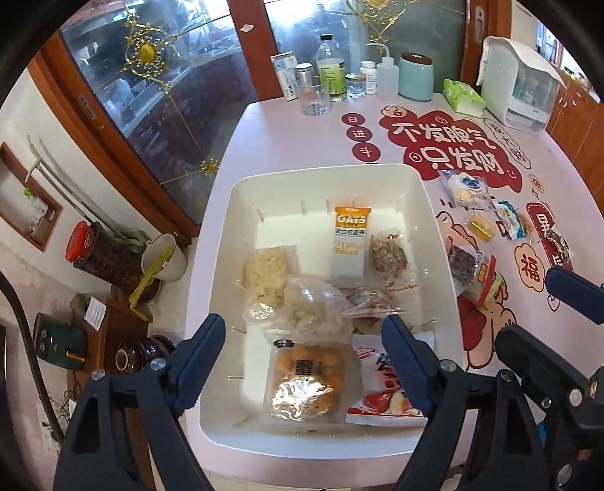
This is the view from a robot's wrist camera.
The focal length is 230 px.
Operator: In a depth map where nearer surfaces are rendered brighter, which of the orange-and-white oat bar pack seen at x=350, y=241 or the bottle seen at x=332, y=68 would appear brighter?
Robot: The orange-and-white oat bar pack
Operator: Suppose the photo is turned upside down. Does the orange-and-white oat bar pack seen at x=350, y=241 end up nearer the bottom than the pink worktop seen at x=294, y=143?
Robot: No
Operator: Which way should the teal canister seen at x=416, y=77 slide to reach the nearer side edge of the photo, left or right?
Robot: Right
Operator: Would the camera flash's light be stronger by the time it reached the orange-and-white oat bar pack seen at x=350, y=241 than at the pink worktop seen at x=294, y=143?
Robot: Yes
